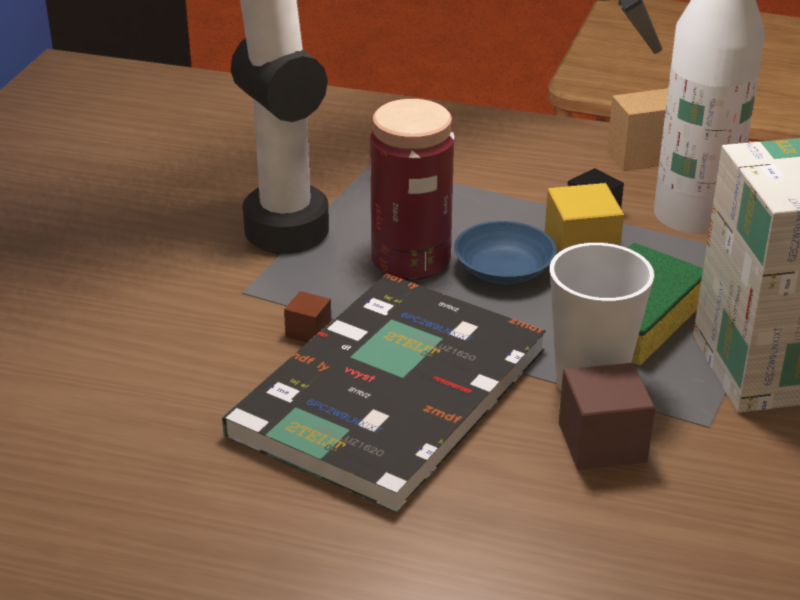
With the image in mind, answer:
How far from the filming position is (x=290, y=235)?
1256 millimetres

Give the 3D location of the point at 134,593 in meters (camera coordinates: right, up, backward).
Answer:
(-0.176, -0.194, -0.937)

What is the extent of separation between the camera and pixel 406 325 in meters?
1.149

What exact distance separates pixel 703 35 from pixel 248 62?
386 millimetres

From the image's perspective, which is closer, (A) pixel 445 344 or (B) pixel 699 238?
(A) pixel 445 344

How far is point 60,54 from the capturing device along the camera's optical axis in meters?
1.611

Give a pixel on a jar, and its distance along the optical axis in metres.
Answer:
[411,188], 1.177 metres

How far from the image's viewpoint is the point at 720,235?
1087 millimetres

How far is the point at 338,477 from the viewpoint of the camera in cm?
101.8

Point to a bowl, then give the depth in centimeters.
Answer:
[505, 251], 126.8 centimeters

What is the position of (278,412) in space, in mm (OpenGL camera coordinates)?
(-91, -84, -1059)

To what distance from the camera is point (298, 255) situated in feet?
4.164

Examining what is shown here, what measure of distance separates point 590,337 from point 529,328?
0.099m

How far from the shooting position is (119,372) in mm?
1131

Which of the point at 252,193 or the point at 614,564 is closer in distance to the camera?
the point at 614,564

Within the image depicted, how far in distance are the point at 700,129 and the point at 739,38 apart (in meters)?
0.089

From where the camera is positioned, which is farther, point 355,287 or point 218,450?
point 355,287

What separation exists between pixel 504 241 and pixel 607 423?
0.298 metres

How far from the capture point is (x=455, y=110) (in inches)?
59.09
